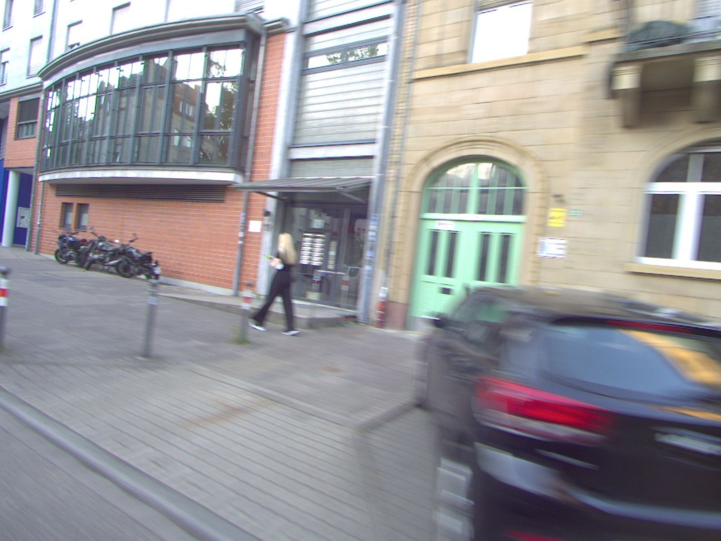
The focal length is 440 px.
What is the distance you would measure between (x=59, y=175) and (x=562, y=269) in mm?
18087

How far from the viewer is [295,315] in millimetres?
7943

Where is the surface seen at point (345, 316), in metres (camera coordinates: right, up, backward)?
(-0.32, -0.98, -9.89)

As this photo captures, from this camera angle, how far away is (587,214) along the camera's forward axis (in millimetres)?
7281

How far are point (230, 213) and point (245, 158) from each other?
1573mm

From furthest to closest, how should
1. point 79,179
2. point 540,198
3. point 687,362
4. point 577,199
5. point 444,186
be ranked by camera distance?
point 79,179 → point 444,186 → point 540,198 → point 577,199 → point 687,362

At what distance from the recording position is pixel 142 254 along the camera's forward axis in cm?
1369

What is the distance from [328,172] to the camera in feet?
38.0

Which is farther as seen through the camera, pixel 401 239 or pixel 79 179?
pixel 79 179

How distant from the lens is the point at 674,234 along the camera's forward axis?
22.3 ft

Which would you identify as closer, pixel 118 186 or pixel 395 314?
pixel 395 314

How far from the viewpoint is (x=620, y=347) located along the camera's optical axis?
205 centimetres

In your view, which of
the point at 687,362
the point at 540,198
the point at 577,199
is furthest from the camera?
the point at 540,198

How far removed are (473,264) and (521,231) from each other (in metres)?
1.15

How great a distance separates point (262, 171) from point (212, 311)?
4.37 metres

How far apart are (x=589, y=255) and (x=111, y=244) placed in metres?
15.8

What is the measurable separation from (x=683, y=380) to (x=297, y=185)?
28.8 ft

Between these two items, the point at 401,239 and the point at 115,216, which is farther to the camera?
the point at 115,216

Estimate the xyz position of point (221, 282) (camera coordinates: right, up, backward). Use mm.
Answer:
(-4004, -339, -13109)

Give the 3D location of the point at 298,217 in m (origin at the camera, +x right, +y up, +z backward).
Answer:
(-1.77, 1.46, -12.86)

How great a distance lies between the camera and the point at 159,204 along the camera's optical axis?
1509cm

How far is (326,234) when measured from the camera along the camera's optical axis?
36.6 feet

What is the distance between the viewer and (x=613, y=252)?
7.01 m
